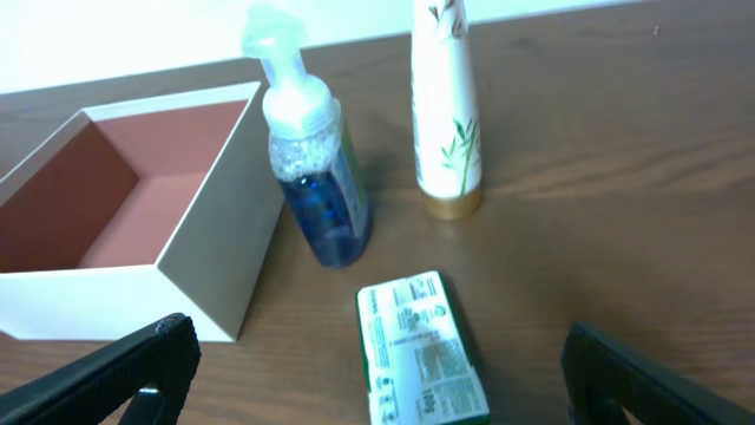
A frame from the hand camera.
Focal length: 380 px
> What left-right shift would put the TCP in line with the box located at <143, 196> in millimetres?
left 245
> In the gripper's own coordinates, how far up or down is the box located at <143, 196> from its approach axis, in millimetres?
down 81
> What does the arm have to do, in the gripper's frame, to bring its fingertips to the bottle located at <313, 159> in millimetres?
left 37, up 5, forward 145
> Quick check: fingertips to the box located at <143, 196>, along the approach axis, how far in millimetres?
297
